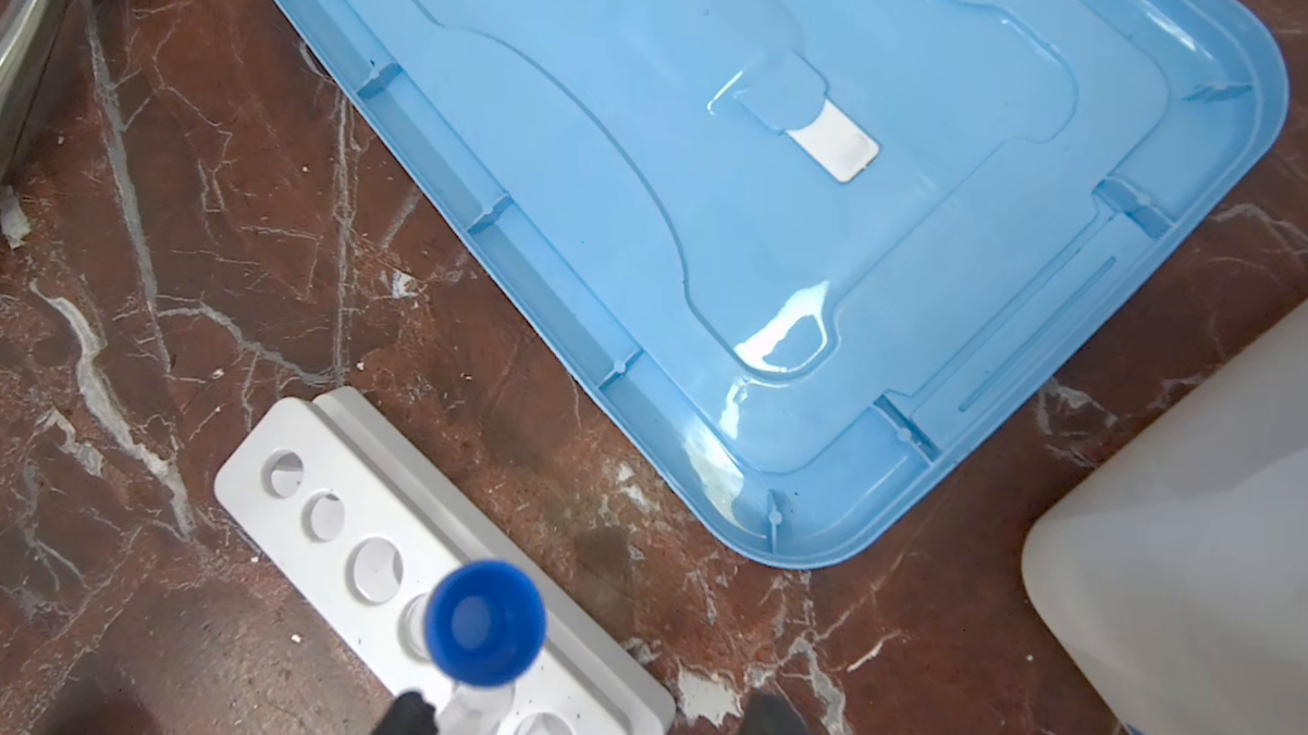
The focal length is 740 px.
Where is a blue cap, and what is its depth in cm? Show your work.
Location: (485, 617)
Opposite edges: (424, 623), (546, 623)
Apparent size = 546 − 424 = 122 px
Actual size ≈ 1.6 cm
Distance = focal length × actual size / apparent size = 740 × 1.6 / 122 = 9.7 cm
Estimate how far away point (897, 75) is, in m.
0.272
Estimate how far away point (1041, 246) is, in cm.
24.9
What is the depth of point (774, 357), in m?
0.254
